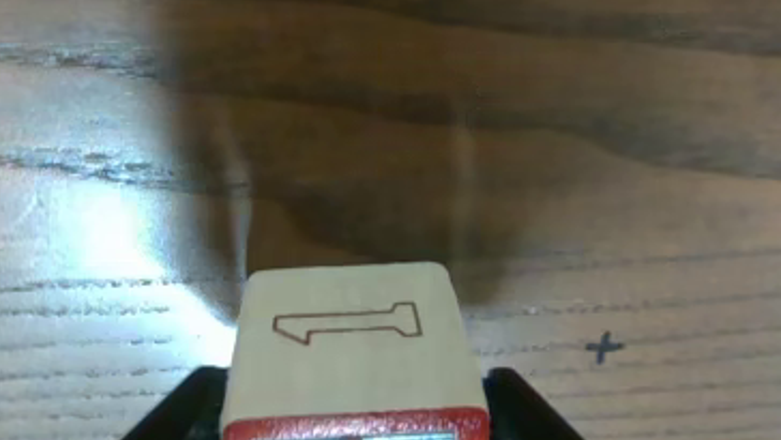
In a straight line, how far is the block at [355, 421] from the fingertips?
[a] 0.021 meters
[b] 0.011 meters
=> a
